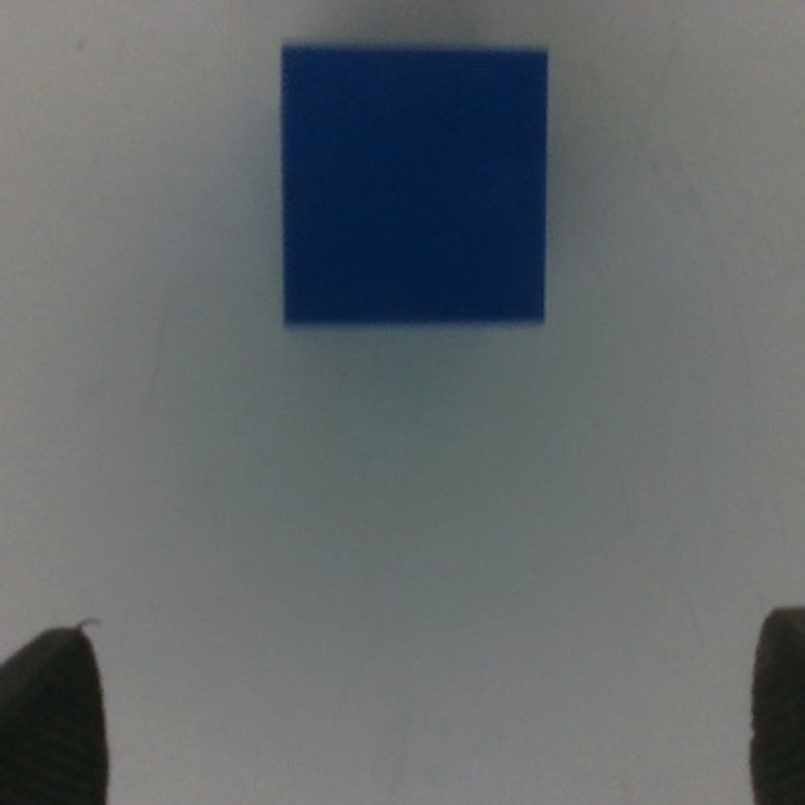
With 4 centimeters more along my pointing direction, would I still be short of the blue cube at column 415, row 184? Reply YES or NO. YES.
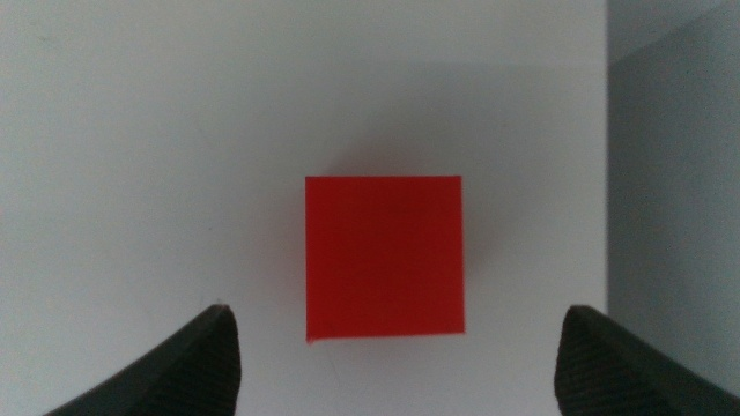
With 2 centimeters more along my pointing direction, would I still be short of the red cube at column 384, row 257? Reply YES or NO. YES.
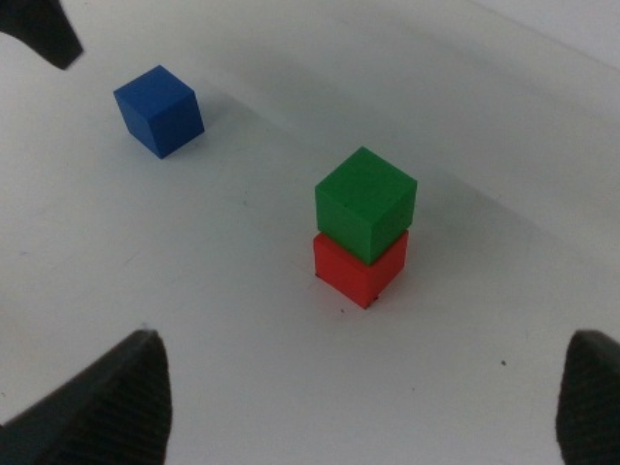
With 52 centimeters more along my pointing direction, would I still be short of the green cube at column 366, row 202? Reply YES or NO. NO.
